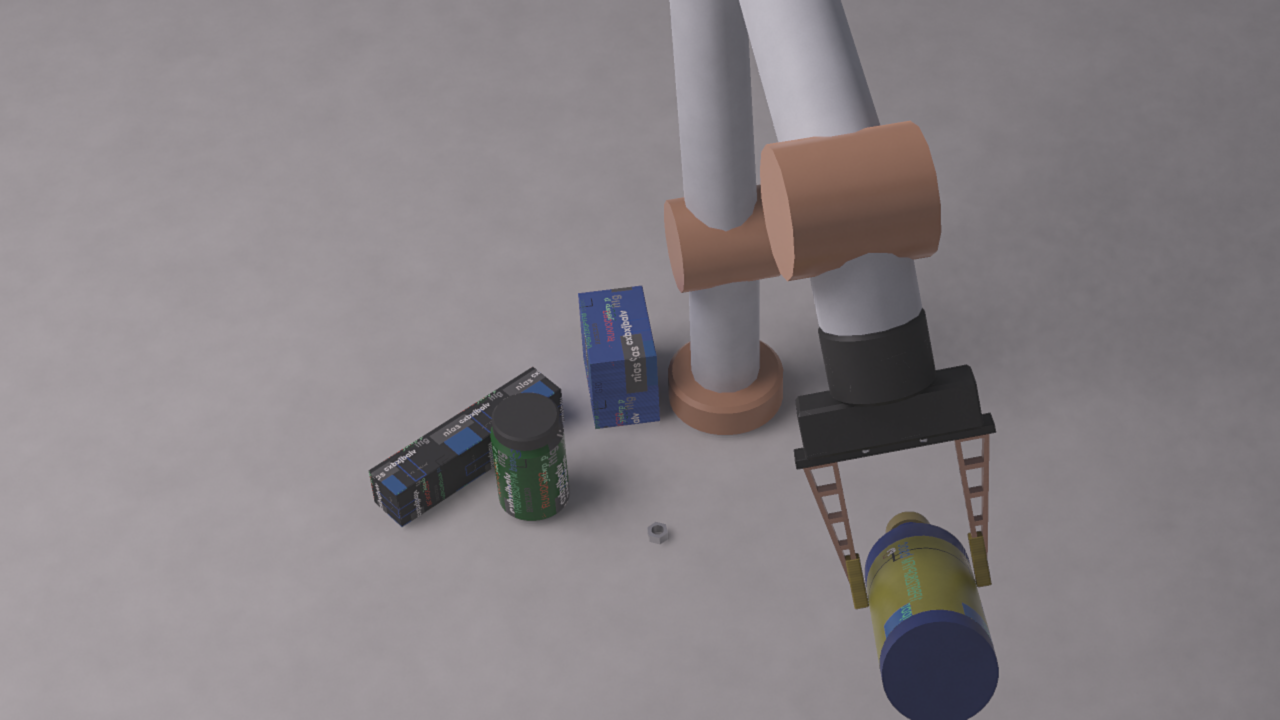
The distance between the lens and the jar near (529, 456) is 1.74m.
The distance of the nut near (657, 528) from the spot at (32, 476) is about 0.55m.
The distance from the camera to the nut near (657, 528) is 1.78m.
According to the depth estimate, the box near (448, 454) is 1.80m from the camera.
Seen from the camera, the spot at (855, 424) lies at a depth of 1.23m.
